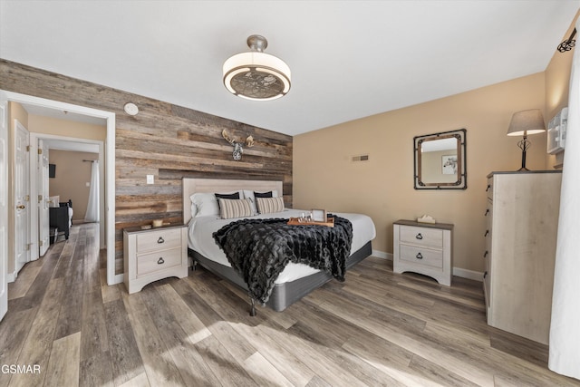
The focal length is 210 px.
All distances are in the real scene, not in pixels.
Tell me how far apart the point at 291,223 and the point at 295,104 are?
179 centimetres

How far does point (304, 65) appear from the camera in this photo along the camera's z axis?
214 centimetres

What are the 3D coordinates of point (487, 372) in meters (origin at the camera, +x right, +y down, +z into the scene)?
(1.25, 1.14, 1.35)

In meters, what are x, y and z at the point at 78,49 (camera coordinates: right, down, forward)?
(-1.87, -1.27, 1.88)

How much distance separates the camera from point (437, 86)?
8.50ft

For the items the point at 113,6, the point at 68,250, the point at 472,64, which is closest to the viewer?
the point at 113,6

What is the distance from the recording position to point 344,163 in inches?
157

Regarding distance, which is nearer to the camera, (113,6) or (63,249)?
(113,6)

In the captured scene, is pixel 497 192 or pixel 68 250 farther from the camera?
pixel 68 250

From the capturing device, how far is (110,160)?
8.50ft

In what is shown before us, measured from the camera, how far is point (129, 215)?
2.73 m

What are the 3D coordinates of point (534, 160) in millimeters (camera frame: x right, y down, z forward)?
(2664, -356, 2318)

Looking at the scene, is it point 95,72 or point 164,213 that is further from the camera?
point 164,213

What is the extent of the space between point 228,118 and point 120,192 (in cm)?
198

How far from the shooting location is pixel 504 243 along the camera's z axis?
5.68ft

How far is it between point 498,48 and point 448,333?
98.4 inches

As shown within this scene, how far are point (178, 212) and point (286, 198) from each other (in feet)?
7.73

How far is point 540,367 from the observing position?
1386 millimetres

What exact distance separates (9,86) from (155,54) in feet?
4.93

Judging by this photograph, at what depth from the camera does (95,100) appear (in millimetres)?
2494

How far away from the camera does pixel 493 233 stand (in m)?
1.78

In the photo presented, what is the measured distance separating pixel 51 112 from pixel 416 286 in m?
5.50

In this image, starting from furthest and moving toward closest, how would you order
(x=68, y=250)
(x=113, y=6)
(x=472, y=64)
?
1. (x=68, y=250)
2. (x=472, y=64)
3. (x=113, y=6)
